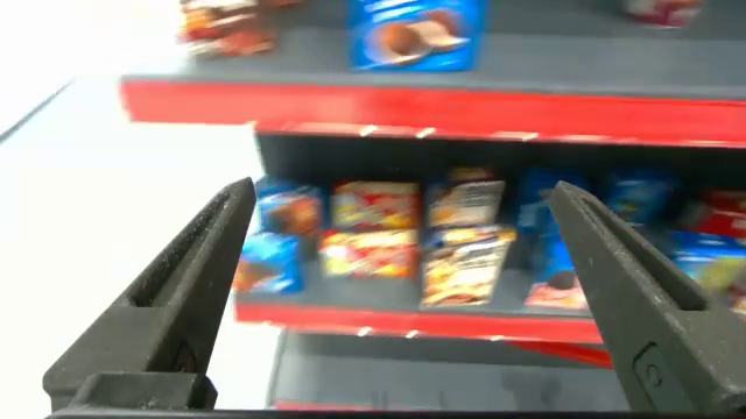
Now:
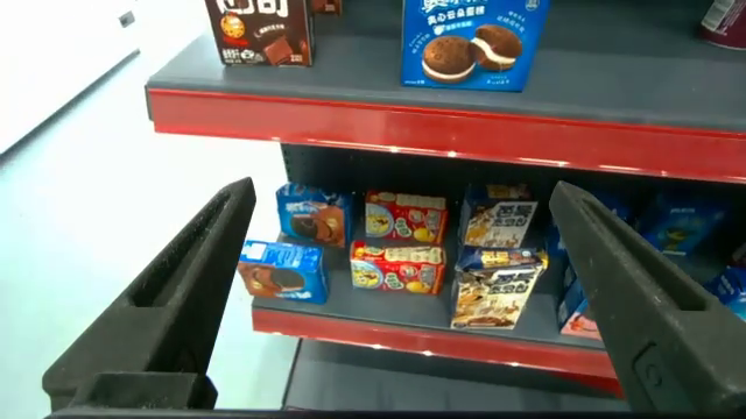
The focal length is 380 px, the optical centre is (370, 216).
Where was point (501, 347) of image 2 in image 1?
[473, 322]
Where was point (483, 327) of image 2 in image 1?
[454, 304]
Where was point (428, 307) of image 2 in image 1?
[402, 289]
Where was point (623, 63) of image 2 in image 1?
[563, 44]
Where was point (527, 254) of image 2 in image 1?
[491, 229]
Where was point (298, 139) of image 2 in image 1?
[269, 124]
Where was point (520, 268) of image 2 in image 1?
[484, 243]
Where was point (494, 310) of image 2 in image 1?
[464, 286]
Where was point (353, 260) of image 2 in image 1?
[330, 247]
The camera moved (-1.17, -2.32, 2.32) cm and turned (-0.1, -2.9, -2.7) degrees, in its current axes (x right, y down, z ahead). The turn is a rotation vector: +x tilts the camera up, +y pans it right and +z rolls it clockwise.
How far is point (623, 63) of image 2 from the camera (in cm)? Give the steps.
Same point in image 1: (563, 44)
Lens distortion: small
Without the rotation = (563, 44) rotated by (0.1, 2.9, 2.7) degrees = (596, 48)
Disparity in x = 596 - 623 = -27 px
Pixels from centre = 596 - 370 = 226 px
Depth = (focal length * move right - pixels from centre * move ahead) / disparity = (380 * (-1.17) - 226 * 2.32) / (-27) = (-444.6 - 524.32) / (-27) = -968.92 / (-27) = 35.9 cm
